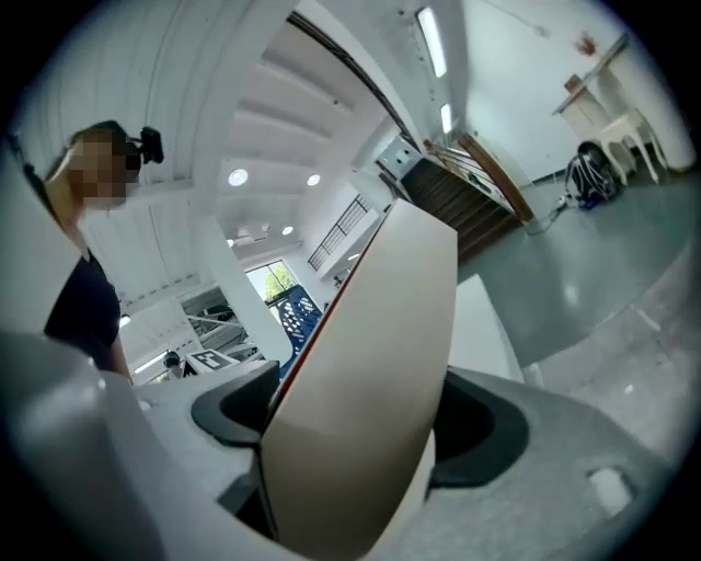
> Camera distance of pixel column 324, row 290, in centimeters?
~957 centimeters
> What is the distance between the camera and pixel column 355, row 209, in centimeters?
~705 centimeters
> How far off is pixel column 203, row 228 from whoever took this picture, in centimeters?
~143 centimeters
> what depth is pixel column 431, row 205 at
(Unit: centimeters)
~333 centimeters
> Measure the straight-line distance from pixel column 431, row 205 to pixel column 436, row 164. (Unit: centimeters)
~178 centimeters
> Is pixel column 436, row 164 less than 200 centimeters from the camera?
no
